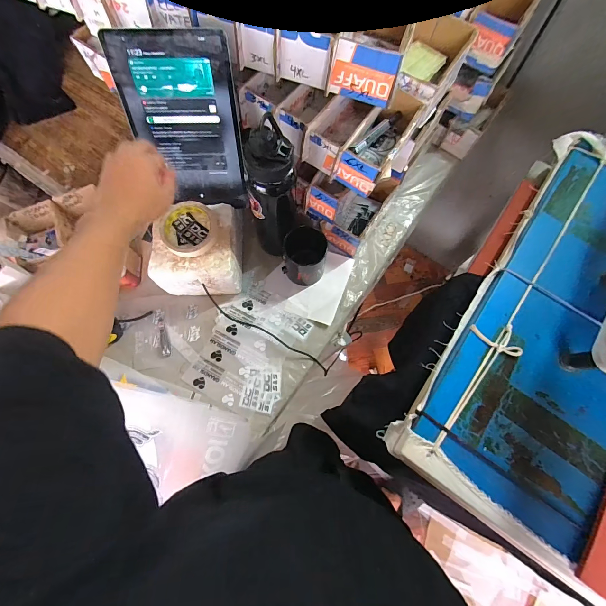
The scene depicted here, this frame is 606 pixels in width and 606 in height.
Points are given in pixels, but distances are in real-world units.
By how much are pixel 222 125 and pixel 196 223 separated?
0.162 metres

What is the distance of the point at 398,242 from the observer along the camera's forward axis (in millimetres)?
672

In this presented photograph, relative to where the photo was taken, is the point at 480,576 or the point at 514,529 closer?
the point at 514,529

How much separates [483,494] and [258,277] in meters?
0.493

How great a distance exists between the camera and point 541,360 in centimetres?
41.7

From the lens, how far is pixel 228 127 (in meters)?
0.481

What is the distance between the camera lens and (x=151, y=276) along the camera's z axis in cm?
53.2

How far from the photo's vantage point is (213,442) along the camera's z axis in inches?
16.98

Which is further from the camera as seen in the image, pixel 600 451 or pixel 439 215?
pixel 439 215

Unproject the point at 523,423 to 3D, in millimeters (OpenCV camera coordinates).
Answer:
(277, 151, 397)

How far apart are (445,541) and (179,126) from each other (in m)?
1.498

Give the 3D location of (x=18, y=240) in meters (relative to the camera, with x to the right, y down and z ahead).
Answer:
(-0.547, -0.120, 0.606)

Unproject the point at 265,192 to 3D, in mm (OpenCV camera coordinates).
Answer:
(-57, -168, 477)

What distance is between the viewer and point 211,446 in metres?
0.432

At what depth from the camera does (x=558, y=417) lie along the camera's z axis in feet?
1.311

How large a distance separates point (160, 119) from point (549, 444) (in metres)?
0.695

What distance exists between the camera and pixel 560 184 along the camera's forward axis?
0.505m

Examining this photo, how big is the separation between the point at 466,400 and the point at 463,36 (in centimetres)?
59.5

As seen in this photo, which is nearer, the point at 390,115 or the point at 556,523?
the point at 556,523

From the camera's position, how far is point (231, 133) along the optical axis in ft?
1.596

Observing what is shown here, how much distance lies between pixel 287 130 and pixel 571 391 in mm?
545

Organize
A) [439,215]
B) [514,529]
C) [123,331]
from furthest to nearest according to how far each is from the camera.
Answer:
[439,215] > [123,331] > [514,529]

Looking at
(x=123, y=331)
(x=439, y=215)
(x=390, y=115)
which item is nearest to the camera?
(x=390, y=115)
